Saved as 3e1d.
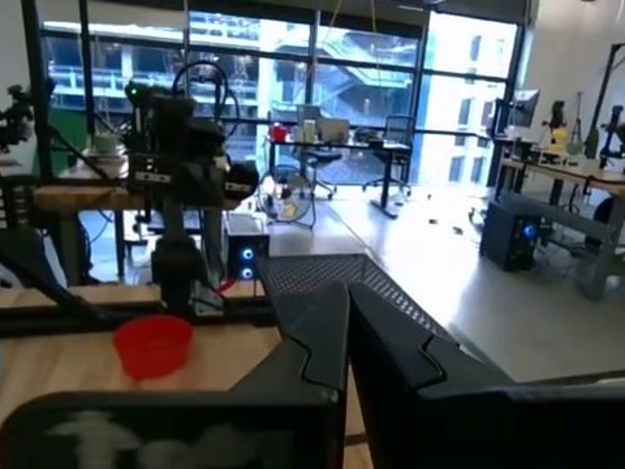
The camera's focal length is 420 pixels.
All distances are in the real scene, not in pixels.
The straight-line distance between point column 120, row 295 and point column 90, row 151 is 1.61 meters.
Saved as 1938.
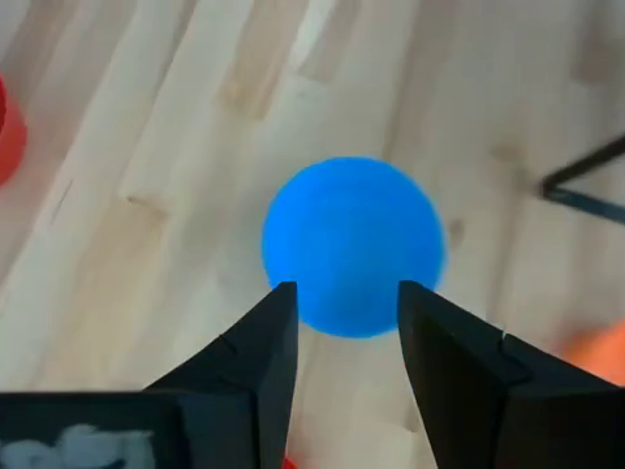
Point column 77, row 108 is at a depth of 0.33 meters.
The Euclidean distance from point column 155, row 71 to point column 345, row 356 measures 0.27 meters.
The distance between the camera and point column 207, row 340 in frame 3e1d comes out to 0.74 meters.
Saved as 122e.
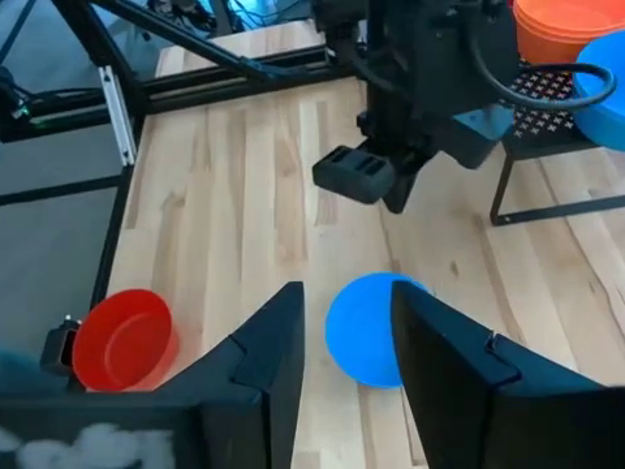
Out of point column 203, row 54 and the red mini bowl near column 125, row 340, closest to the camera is the red mini bowl near column 125, row 340.
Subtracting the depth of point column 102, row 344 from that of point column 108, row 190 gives 1.34 meters.
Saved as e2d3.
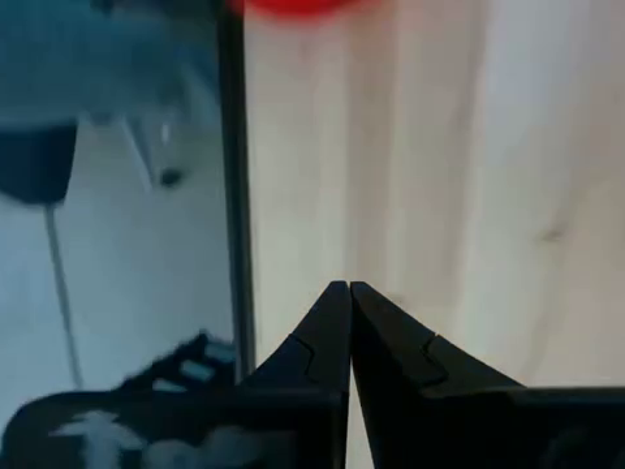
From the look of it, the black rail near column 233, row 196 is 0.30 meters from the camera.
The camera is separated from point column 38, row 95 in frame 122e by 0.78 meters.
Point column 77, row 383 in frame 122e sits 0.50 meters from the camera.
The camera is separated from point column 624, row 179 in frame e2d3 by 0.19 meters.
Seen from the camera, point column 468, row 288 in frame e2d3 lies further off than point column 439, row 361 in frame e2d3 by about 0.17 meters.
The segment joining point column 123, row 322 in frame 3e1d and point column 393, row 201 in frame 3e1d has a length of 4.77 meters.
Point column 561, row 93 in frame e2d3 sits 0.19 meters from the camera.
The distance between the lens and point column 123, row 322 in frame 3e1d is 0.75 meters.
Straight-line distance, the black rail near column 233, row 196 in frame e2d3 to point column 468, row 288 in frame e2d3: 0.16 meters.
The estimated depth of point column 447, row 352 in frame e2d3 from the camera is 0.07 meters.
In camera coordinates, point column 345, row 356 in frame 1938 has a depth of 0.31 meters.
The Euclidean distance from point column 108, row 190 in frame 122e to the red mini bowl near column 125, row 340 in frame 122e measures 1.52 meters.
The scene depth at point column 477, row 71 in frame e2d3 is 0.21 meters.
